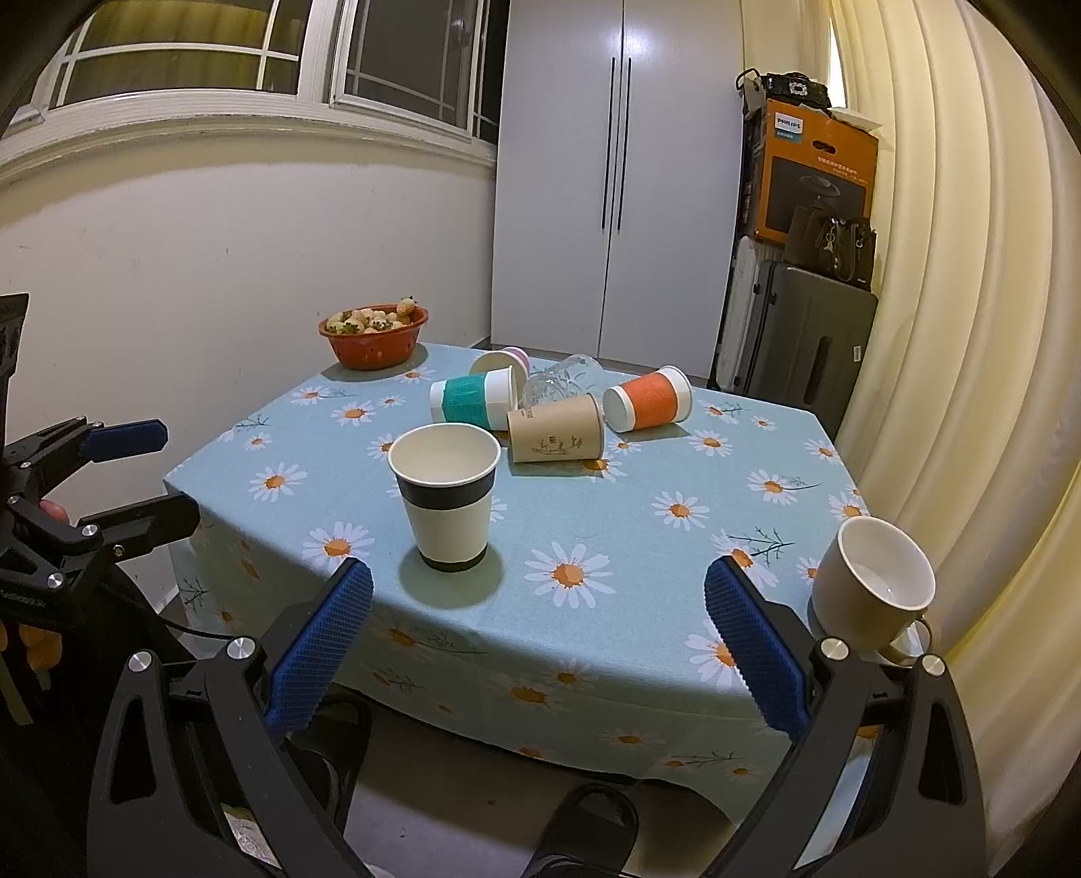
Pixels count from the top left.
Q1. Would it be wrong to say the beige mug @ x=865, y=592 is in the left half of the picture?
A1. Yes

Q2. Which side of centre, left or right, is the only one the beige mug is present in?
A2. Right

